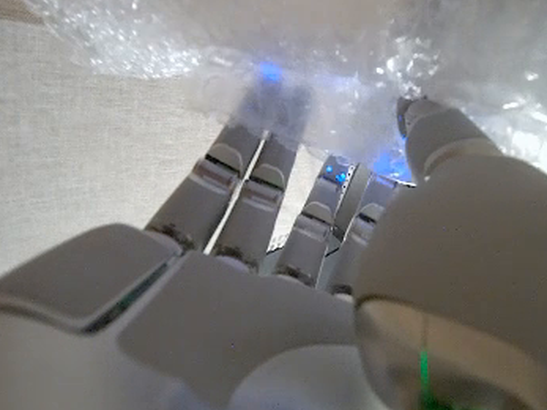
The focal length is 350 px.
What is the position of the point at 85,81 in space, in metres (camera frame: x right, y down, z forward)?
(-0.253, -0.158, 0.514)

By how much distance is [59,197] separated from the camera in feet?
1.924

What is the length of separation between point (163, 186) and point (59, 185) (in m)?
0.168

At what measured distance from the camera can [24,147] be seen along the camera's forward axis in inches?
20.29

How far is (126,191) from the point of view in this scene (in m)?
0.655

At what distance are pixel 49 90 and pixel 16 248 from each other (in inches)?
9.63

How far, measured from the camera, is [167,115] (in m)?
0.621

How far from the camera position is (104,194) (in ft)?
2.074

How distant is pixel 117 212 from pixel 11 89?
0.248 m

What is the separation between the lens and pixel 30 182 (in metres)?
0.547

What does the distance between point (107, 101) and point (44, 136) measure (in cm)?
9.1

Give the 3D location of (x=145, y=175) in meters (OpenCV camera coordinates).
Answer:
(-0.223, -0.049, 0.662)

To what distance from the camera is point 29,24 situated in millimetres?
443

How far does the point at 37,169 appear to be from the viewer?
54.2 cm

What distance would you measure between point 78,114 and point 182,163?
0.198 meters

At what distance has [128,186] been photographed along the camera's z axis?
2.137 feet

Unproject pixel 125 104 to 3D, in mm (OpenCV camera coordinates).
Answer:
(-222, -143, 567)
